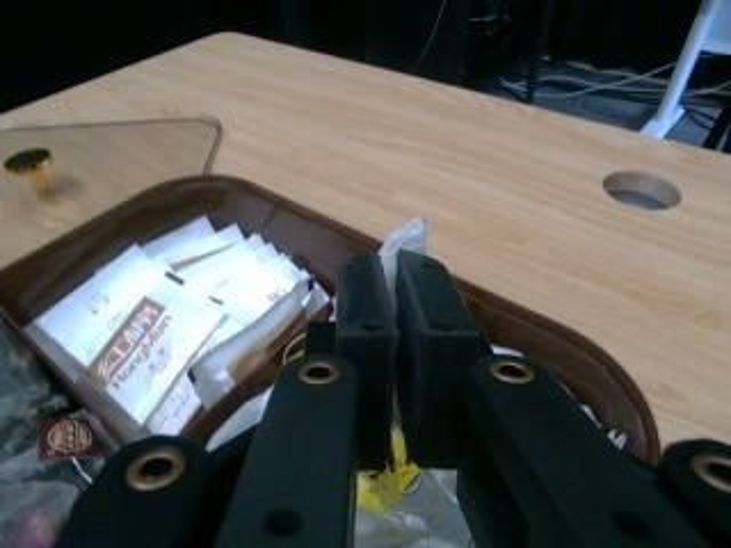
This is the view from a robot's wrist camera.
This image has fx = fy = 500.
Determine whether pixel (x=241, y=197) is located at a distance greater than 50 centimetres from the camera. no
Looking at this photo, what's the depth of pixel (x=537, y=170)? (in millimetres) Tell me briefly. Pixel (x=537, y=170) is at a depth of 382 millimetres.
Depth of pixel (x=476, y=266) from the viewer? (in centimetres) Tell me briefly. Pixel (x=476, y=266) is at a depth of 30.4 centimetres.
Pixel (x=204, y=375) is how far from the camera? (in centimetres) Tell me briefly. In camera coordinates, pixel (x=204, y=375) has a depth of 19.0 centimetres.
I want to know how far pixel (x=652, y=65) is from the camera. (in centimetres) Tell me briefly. In camera coordinates, pixel (x=652, y=65) has a depth of 186.6 centimetres.
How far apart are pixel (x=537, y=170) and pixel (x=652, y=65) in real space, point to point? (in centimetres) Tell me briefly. The segment joining pixel (x=537, y=170) and pixel (x=652, y=65) has a length of 187.5 centimetres.
